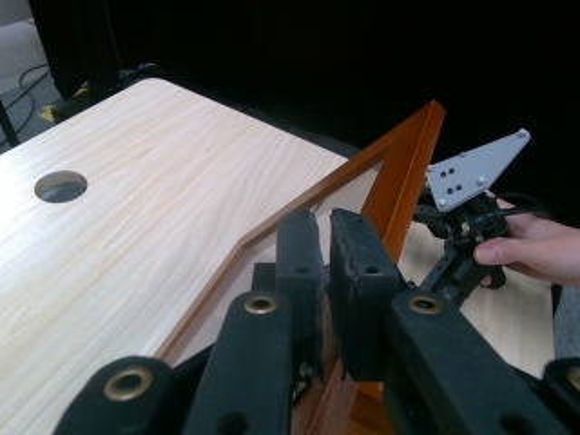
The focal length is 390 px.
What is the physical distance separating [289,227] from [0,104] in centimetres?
110.4

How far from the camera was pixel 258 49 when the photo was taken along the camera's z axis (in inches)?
41.62

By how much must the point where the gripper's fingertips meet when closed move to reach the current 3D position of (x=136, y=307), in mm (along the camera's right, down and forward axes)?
(-140, 70, 223)

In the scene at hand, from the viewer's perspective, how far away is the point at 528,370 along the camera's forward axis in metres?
0.373

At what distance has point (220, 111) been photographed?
0.567 m

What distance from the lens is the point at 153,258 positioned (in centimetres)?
37.4

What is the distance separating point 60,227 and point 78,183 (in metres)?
0.071

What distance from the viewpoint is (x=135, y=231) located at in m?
0.392

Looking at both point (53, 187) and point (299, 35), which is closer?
point (53, 187)

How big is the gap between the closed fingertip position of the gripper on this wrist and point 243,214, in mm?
330

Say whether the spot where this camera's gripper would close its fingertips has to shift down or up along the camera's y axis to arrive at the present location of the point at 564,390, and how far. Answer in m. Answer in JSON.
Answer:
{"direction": "down", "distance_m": 0.017}

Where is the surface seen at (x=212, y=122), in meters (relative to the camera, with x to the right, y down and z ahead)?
(-0.107, -0.133, 0.546)

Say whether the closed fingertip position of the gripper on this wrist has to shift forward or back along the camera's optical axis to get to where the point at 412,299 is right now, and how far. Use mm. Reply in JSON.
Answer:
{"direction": "back", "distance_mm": 39}

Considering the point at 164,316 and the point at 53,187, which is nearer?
the point at 164,316

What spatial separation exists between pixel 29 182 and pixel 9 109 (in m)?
1.311

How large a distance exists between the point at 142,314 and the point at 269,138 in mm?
302

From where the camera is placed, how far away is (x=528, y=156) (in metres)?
0.864

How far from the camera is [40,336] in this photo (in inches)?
11.95

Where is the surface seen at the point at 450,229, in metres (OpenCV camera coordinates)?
(0.147, 0.011, 0.362)

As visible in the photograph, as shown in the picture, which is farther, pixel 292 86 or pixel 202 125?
pixel 292 86

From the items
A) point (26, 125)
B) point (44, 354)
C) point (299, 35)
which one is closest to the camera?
point (44, 354)

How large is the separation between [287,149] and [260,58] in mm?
639

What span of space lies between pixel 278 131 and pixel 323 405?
505mm

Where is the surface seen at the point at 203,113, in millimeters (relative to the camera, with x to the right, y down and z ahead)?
(-122, -148, 555)

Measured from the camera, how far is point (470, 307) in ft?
1.347

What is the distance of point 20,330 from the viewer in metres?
0.303

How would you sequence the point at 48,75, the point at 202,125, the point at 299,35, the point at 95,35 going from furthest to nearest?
the point at 48,75 → the point at 95,35 → the point at 299,35 → the point at 202,125
